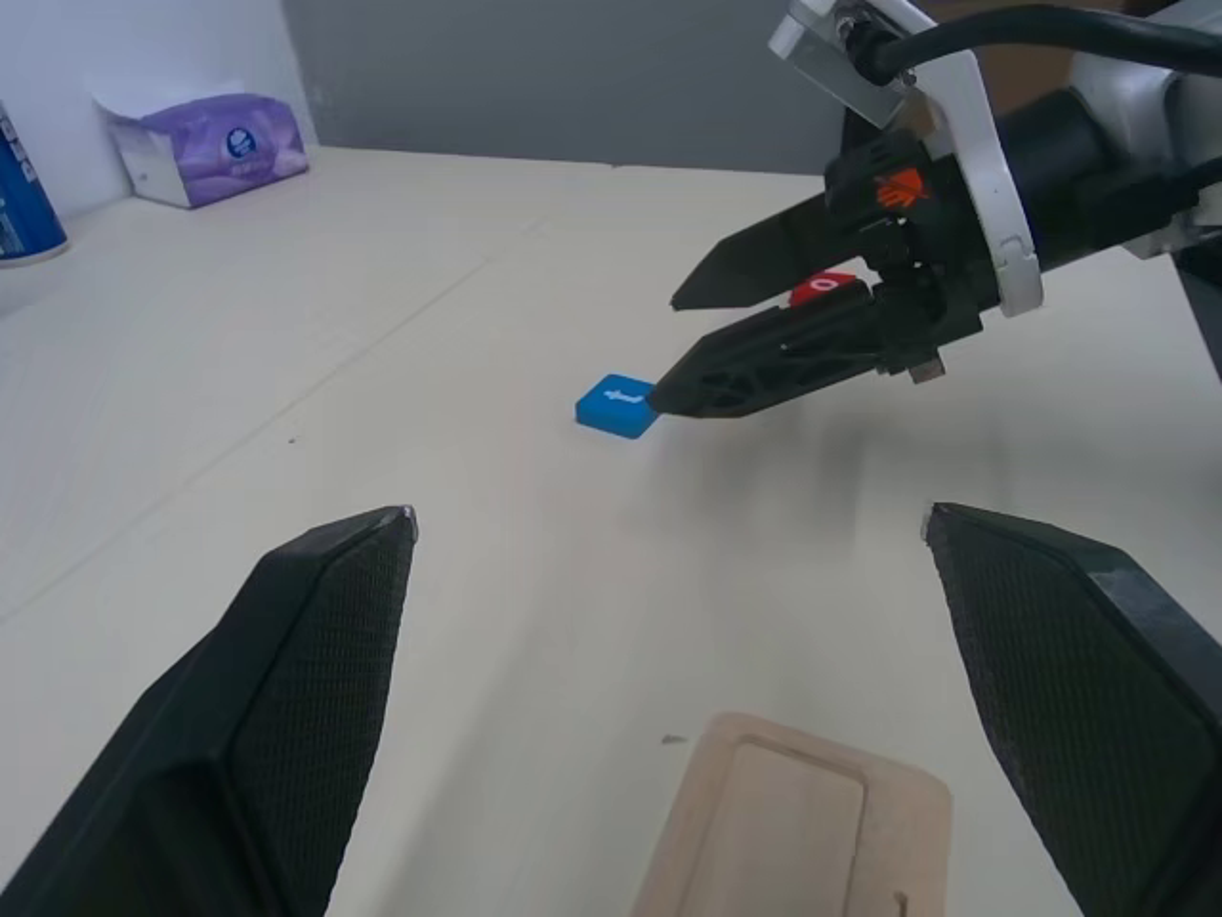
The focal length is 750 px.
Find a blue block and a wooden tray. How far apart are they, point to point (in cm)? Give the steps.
Blue block: at (617, 409), depth ≈ 32.1 cm
Wooden tray: at (791, 822), depth ≈ 17.5 cm
Offset across the image ≈ 11.5 cm
Depth offset = 32.1 − 17.5 = 14.6 cm
Straight-line distance = √(offset across the image² + depth offset²) = √(11.5² + 14.6²) = 18.6 cm
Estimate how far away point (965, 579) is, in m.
0.094
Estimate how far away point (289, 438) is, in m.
0.333
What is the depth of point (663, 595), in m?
0.242
